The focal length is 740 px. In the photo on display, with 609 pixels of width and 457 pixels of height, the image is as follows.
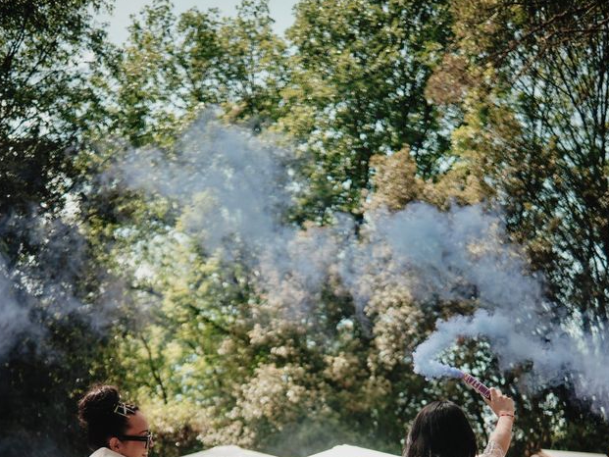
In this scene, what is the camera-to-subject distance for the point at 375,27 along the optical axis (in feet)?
66.0

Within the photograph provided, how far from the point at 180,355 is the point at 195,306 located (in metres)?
3.56

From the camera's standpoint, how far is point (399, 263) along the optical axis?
14143mm

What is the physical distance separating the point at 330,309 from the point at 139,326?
5220mm

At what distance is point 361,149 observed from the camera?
1921 cm

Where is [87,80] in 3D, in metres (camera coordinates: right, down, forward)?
(-5.68, -3.87, 19.49)

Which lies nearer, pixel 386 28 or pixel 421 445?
pixel 421 445

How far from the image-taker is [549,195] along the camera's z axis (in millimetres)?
13228

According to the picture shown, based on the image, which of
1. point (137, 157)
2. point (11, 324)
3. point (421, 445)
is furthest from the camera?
point (137, 157)

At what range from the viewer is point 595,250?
41.9 ft

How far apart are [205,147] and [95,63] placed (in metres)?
3.67

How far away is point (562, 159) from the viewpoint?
1325 centimetres

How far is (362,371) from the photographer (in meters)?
15.3

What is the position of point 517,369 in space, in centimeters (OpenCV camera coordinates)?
(381, 252, 1328)

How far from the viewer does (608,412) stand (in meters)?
12.5

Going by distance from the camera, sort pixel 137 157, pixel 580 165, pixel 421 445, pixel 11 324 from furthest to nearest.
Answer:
pixel 137 157 > pixel 11 324 > pixel 580 165 > pixel 421 445

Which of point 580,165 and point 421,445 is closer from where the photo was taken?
point 421,445

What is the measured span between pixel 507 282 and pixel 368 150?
277 inches

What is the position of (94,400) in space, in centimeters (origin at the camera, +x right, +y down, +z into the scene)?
(-81, 66, 287)

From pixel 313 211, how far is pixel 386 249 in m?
4.41

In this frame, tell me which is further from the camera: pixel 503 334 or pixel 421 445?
pixel 503 334

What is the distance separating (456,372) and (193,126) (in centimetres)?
1760

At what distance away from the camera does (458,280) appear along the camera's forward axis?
45.4 feet
